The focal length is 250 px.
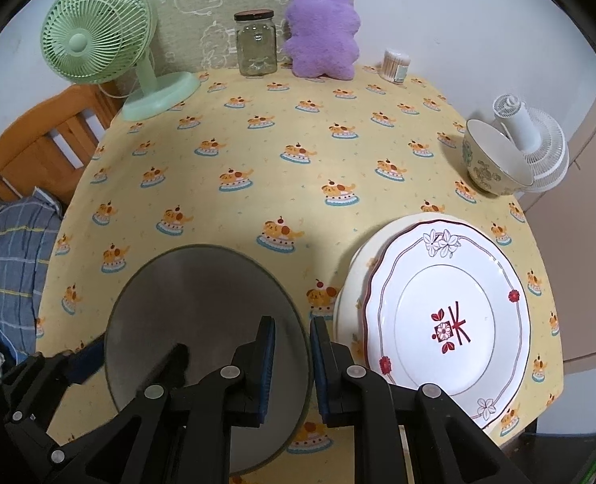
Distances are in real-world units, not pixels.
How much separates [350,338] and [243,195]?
179mm

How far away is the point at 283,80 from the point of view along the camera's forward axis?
38.5 cm

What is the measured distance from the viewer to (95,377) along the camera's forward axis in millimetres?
154

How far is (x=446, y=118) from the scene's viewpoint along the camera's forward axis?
0.365 m

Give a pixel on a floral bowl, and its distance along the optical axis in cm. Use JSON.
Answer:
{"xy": [489, 163], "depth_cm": 21.8}

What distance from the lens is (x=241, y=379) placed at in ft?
0.231

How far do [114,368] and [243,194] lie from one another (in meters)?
0.203

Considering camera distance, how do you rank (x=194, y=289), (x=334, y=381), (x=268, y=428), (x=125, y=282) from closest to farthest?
(x=334, y=381)
(x=268, y=428)
(x=194, y=289)
(x=125, y=282)

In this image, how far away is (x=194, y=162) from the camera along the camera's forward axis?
0.916 ft

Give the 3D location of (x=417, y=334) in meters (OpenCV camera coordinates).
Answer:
(0.094, 0.070, 0.167)

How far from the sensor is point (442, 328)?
0.555 ft

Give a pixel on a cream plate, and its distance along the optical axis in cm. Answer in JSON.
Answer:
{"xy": [350, 293], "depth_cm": 16.6}

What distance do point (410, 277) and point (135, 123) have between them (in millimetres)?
476

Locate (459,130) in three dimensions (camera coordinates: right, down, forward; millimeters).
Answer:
(297, -211, 350)

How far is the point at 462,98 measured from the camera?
1.676 ft

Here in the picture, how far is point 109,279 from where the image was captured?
20.4cm

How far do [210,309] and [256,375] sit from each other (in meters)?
0.076

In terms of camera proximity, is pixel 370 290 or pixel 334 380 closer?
pixel 334 380

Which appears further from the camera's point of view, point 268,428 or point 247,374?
point 268,428
